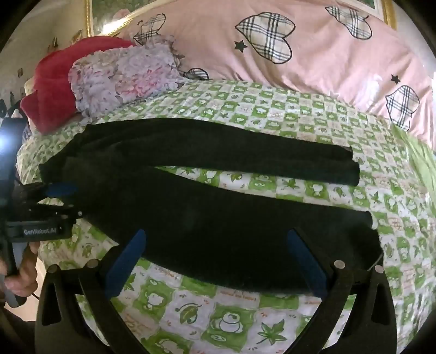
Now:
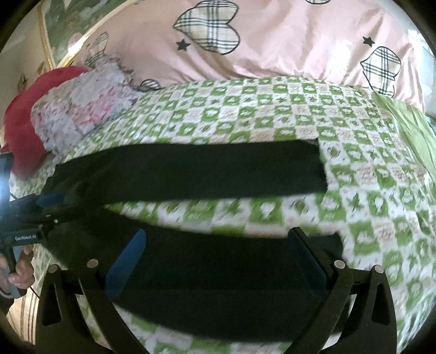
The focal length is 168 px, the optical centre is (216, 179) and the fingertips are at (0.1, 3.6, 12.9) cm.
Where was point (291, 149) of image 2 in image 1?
[332, 151]
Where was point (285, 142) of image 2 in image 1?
[327, 145]
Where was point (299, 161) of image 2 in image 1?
[338, 161]
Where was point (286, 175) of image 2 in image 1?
[330, 168]
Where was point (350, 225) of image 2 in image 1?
[373, 212]
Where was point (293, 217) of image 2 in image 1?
[336, 197]
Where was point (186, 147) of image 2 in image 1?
[241, 131]
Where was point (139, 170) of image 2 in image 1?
[195, 141]
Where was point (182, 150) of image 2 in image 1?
[238, 133]
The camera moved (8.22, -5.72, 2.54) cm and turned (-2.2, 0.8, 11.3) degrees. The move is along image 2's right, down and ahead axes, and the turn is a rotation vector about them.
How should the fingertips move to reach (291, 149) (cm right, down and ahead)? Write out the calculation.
Match in image 1: (332, 151)
Lens distortion: too large to triangulate
Depth by eye ≈ 22.0 cm
Right of the camera ≈ 10.7 cm
Down from the camera ≈ -4.3 cm
Offset = (right, down, depth) − fingertips = (10.7, -4.3, 22.0) − (0.1, 3.6, 12.9) = (10.6, -7.9, 9.1) cm
Between the fingers? no
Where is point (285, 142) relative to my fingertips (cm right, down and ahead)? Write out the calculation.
Match in image 1: (327, 145)
Lens distortion: too large to triangulate
Depth by eye ≈ 23.4 cm
Right of the camera ≈ 10.4 cm
Down from the camera ≈ -5.6 cm
Offset = (right, down, depth) − fingertips = (10.4, -5.6, 23.4) − (0.1, 3.6, 12.9) = (10.3, -9.2, 10.5) cm
Between the fingers? no
